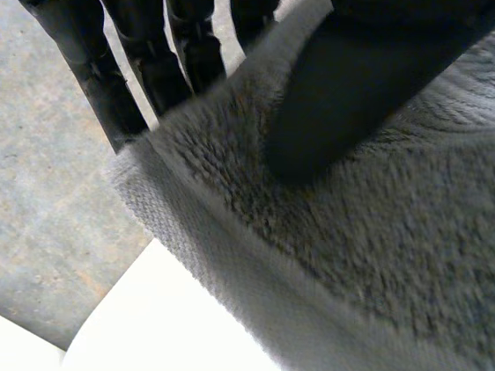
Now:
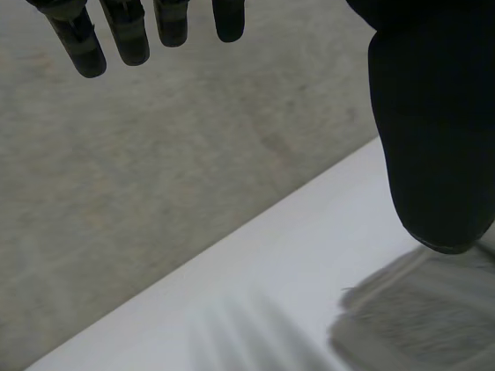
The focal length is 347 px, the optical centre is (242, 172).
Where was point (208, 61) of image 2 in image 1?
out of view
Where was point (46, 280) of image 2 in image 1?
[66, 219]
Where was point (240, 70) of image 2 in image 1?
out of view
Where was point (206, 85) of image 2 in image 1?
out of view
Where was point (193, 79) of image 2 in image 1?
out of view
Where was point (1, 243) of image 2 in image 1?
out of view
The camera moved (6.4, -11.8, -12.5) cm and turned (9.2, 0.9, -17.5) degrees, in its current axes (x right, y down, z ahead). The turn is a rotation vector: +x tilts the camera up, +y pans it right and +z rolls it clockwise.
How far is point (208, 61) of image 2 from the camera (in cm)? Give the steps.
Match in image 1: out of view, so can't triangulate
Estimated depth ≈ 62.1 cm
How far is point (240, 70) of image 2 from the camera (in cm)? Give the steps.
Match in image 1: out of view, so can't triangulate
Estimated depth ≈ 63.9 cm
